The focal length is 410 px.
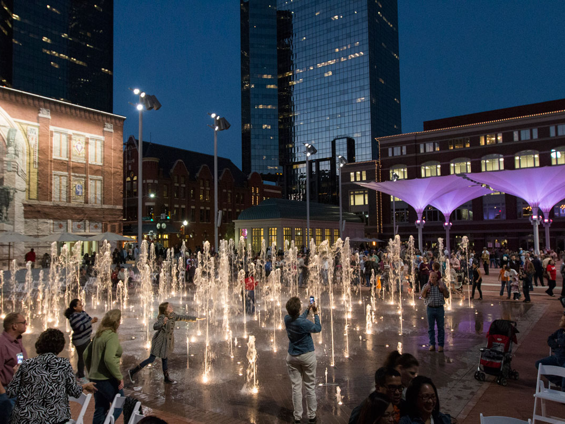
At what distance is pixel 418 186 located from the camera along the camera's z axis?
32330 millimetres

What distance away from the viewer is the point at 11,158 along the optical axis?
31.1 metres

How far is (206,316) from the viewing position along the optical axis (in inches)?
541

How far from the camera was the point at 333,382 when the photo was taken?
7224 mm

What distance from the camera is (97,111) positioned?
36.8 metres

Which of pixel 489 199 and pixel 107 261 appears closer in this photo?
pixel 107 261

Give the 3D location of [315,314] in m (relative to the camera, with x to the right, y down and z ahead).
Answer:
(0.49, 1.50, 6.00)

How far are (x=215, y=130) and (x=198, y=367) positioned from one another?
18.1 m

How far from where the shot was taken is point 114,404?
4.31m

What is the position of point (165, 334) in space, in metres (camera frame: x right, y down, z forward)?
(-2.02, 2.10, 7.01)

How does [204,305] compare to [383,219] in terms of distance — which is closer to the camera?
[204,305]

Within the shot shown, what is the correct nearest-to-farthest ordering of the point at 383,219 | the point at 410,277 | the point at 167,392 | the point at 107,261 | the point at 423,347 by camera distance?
the point at 167,392 → the point at 423,347 → the point at 410,277 → the point at 107,261 → the point at 383,219

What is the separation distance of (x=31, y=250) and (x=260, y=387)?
28694mm

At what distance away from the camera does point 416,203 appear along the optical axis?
34.5m

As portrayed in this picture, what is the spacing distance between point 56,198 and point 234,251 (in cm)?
1965

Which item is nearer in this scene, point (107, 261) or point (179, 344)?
point (179, 344)

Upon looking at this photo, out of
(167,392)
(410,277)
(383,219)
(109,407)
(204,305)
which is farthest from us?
(383,219)

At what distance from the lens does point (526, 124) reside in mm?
54168

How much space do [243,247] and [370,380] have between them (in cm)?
3508

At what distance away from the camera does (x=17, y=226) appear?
31.4m

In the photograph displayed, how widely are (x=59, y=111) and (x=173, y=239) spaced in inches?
1005

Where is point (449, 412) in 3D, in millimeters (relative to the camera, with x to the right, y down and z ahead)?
(2390, 2866, 5912)

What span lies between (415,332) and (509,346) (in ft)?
12.5
